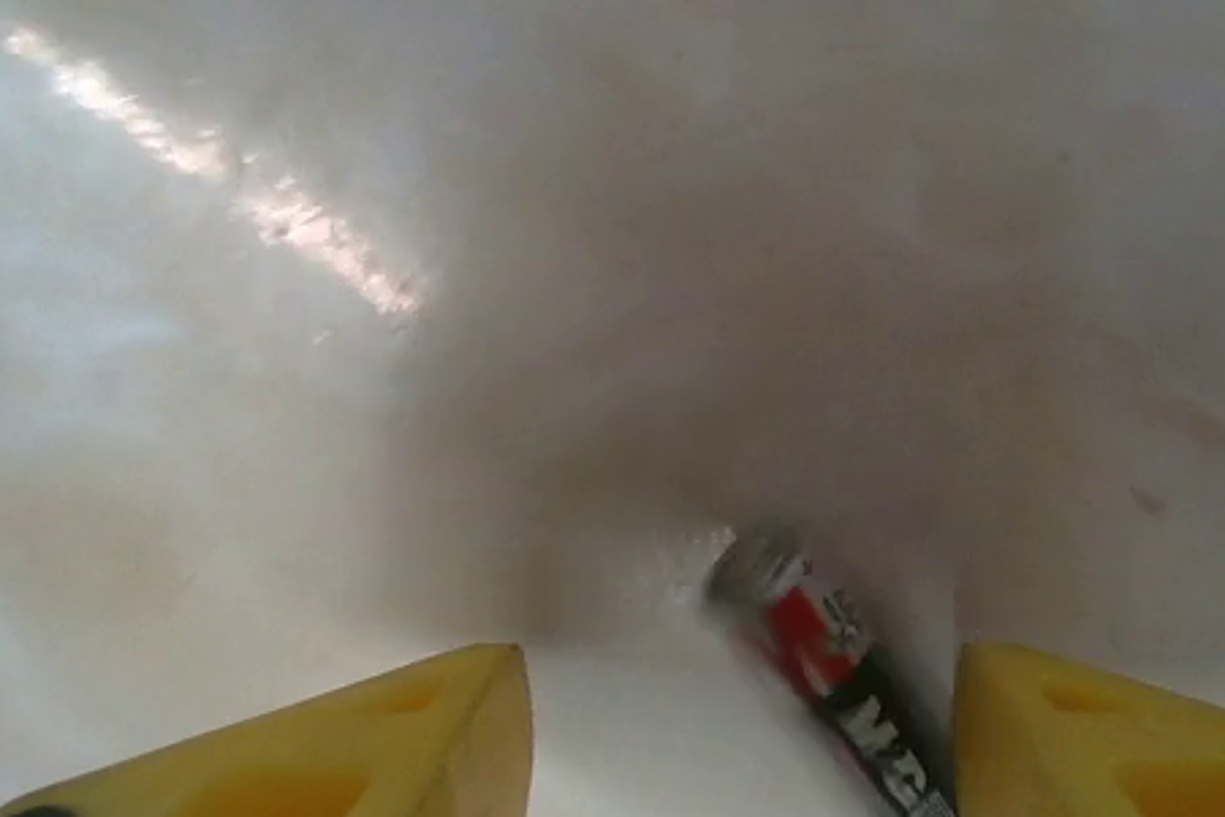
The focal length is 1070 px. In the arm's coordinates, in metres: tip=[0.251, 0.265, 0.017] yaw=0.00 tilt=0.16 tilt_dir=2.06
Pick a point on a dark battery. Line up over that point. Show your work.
Dark battery: at (859, 726)
Going straight down, the gripper lands at: (747, 660)
Offset right in the image ~ 0.010 m
Offset up in the image ~ -0.004 m
Image right, in the arm's axes = (cos(yaw), sin(yaw)) = (cos(0.00), sin(0.00)) = (1.000, 0.000)
Image up, in the arm's axes = (-sin(yaw), cos(yaw)) = (0.000, 1.000)
Move = offset right * image right + offset up * image up = 0.010 * (1.000, 0.000) + (-0.004) * (0.000, 1.000) = (0.010, -0.004) m
Target = tip + move = (0.251, 0.265) + (0.010, -0.004) = (0.261, 0.261) m
Distance to move = sqrt(0.010**2 + (-0.004)**2) = 0.011 m
Lined up to begin with (within 0.02 m)? 0.011 < 0.02, so yes
